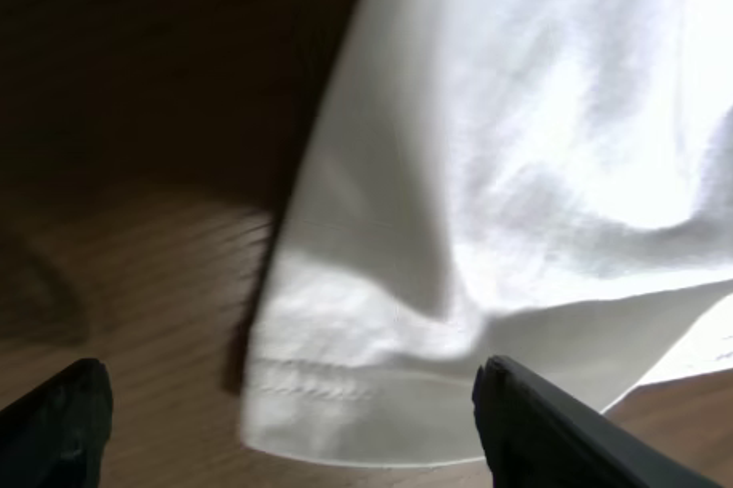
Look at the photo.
Work out how much the end effector should move sideways and vertically to point at the white cloth at (549, 192). (in cm)

5.4 right, 2.6 up

Still short of the white cloth at (549, 192) after the jaws advance 1 cm straight ahead?

yes

